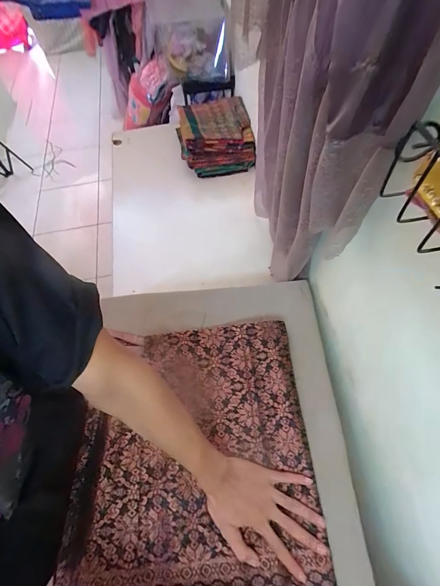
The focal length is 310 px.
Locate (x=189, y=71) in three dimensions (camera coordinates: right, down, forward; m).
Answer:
(-0.123, -0.885, 1.229)

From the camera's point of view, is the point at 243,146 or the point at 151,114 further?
the point at 151,114

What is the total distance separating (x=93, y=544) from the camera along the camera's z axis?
0.477 m

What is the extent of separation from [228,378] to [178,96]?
4.396 ft

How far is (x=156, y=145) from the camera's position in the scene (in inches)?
48.61

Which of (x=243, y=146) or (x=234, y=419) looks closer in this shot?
(x=234, y=419)

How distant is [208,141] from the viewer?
1045 millimetres

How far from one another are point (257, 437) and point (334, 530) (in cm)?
24.4

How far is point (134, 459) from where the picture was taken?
540 mm

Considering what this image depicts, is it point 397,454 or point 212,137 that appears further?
point 212,137

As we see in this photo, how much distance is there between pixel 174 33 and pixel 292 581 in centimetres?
173.2

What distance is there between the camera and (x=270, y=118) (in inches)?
30.16

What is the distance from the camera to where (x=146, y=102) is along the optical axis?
2.207m

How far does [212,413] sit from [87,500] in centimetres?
24.6

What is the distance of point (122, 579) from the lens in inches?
18.08

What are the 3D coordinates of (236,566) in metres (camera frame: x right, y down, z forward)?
(0.024, 0.412, 0.464)

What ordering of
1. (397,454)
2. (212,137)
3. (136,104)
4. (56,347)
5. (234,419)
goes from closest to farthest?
(56,347) → (397,454) → (234,419) → (212,137) → (136,104)

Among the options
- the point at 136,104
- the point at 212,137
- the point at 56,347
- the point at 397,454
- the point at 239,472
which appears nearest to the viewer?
the point at 56,347

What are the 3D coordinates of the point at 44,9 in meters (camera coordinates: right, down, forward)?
(-0.839, -1.353, 1.472)

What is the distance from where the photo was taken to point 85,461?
0.542m

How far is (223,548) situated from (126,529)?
156 millimetres

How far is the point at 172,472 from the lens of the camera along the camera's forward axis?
52.1 centimetres

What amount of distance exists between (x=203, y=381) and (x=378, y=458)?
317mm
